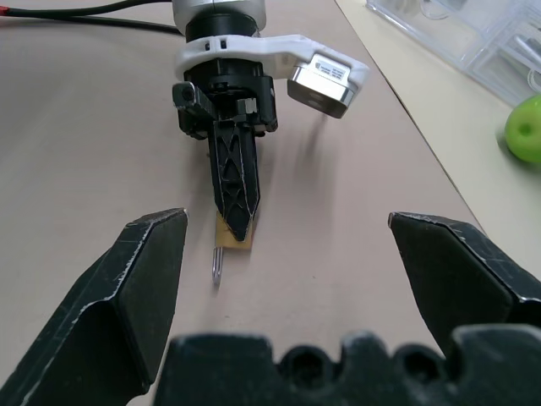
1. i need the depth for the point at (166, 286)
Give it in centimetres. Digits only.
8.3
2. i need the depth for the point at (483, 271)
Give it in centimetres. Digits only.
6.3
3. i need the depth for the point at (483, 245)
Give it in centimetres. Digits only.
6.8
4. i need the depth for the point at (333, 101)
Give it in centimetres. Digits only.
20.2
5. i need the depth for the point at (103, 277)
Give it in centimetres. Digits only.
6.1
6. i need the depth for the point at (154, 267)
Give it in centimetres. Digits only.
7.4
